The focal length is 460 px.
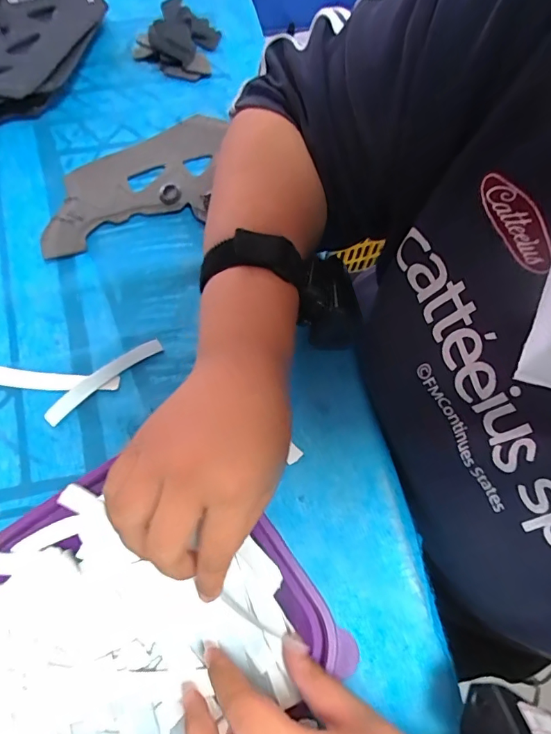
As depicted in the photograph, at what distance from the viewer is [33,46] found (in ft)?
1.58

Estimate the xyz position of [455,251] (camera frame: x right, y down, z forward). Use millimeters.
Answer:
(107, -67, 274)

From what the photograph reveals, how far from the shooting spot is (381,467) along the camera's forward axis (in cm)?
32.8

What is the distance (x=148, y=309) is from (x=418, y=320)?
0.21 meters

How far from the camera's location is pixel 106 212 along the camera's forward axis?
0.42 meters

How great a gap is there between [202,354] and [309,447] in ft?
0.38

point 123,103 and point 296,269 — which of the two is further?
point 123,103

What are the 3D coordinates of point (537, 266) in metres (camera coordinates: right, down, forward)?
(0.137, -0.051, 0.241)

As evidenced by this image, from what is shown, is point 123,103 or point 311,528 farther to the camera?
point 123,103

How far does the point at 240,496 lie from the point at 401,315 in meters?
0.17

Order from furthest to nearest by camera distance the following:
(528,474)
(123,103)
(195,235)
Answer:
(123,103) > (195,235) > (528,474)

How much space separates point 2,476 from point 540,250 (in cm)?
37.0

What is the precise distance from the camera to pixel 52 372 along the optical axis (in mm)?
359

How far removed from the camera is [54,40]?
49.2 cm

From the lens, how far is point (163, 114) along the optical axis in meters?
0.47

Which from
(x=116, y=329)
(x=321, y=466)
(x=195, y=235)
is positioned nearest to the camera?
(x=321, y=466)

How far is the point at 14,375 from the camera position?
0.36 m

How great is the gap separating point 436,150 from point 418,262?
63 millimetres

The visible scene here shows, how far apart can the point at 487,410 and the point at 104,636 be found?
264 mm

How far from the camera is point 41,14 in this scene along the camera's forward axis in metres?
0.51

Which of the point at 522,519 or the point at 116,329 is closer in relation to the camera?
the point at 522,519

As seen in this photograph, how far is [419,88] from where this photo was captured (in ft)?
0.83

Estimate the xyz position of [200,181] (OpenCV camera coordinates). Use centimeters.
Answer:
(-6.8, -16.8, 44.0)
